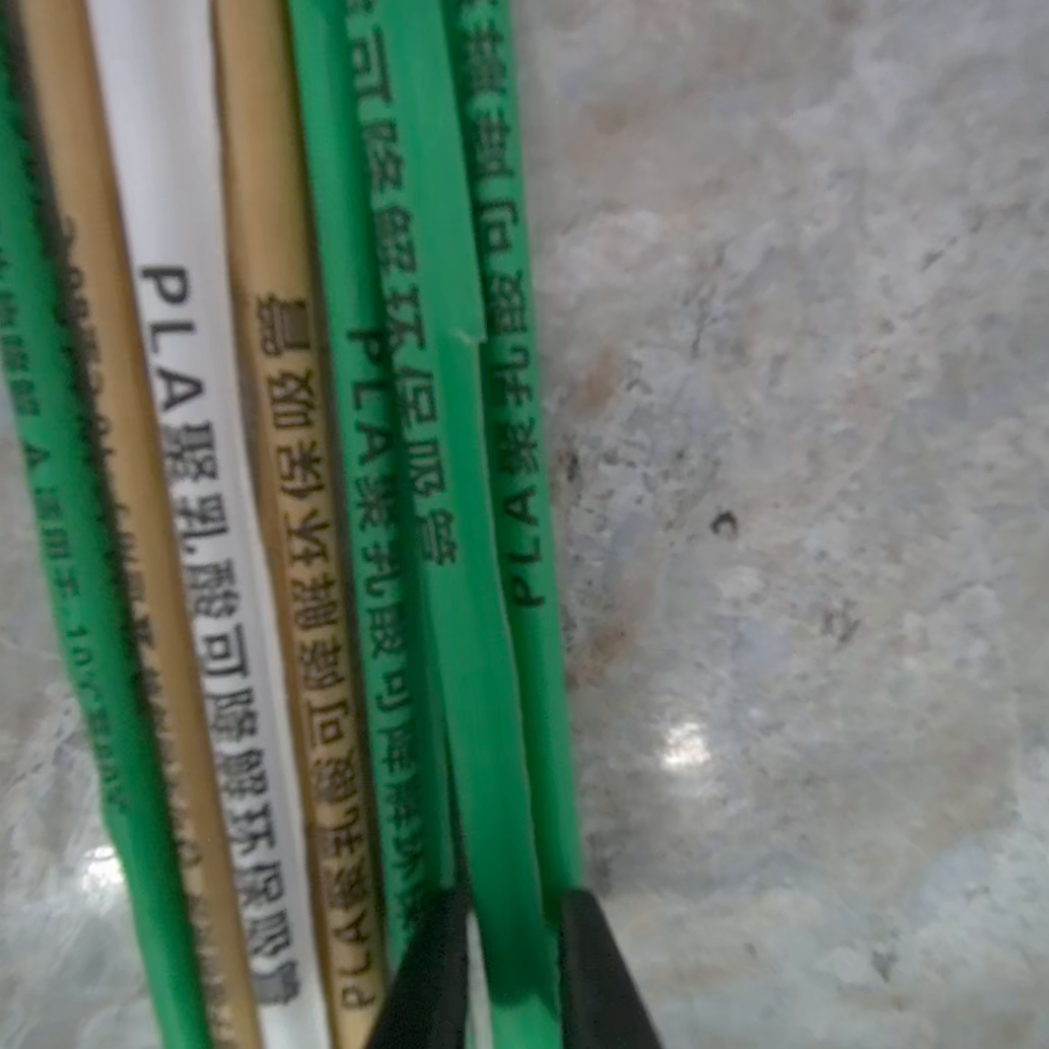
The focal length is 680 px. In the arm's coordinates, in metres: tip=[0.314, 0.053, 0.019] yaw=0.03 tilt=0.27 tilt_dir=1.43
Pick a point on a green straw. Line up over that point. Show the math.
Green straw: pixel (17, 299)
Spot straight below the gripper: (544, 928)
Error right in the picture ~ -0.057 m
Error up in the picture ~ 0.078 m
Picture right, in the arm's axes = (cos(yaw), sin(yaw)) = (cos(0.03), sin(0.03)) = (1.000, 0.030)
Picture up, in the arm's axes = (-sin(yaw), cos(yaw)) = (-0.030, 1.000)
Move = error right * picture right + error up * picture up = -0.057 * (1.000, 0.030) + 0.078 * (-0.030, 1.000) = (-0.059, 0.076) m
Target = tip + move = (0.314, 0.053) + (-0.059, 0.076) = (0.255, 0.129) m
Length of the move = sqrt((-0.059)**2 + 0.076**2) = 0.096 m
Lined up to begin with (within 0.02 m)? 0.096 >= 0.02, so no
